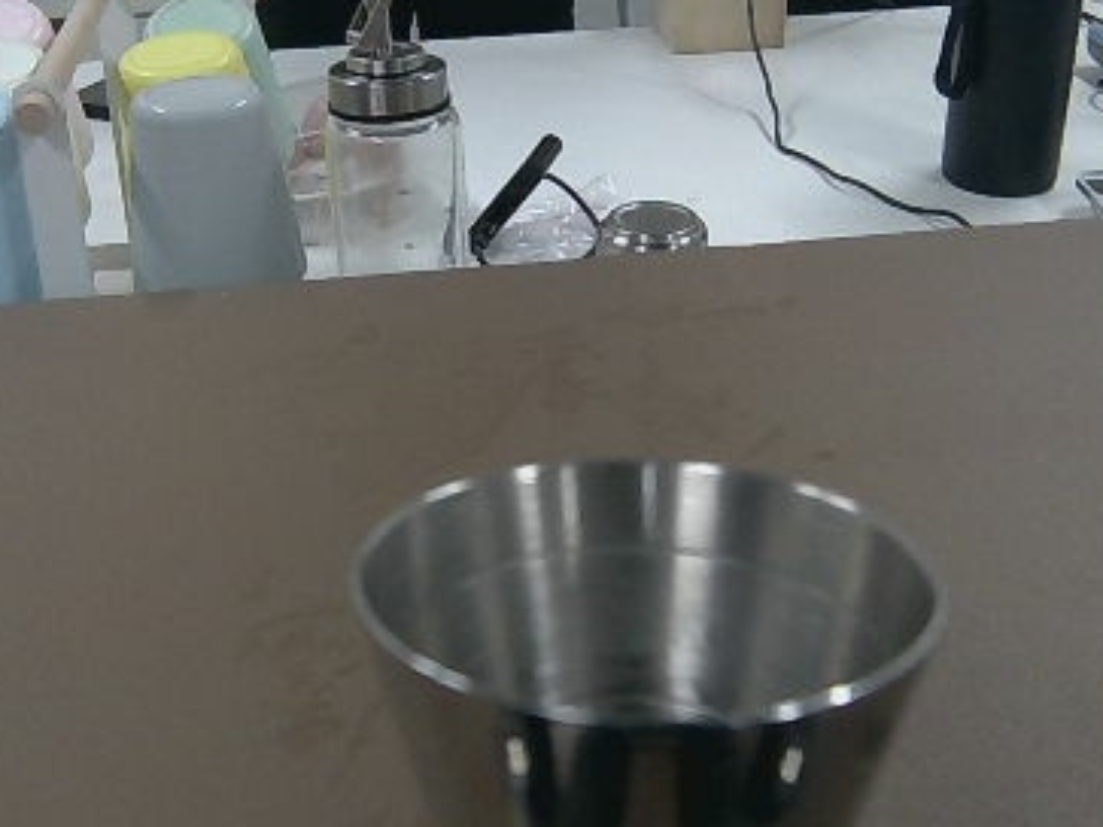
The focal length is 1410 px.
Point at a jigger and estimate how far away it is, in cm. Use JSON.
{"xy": [706, 740], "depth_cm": 17.1}
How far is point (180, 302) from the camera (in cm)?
53.5
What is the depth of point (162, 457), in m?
0.439
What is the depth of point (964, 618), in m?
0.361
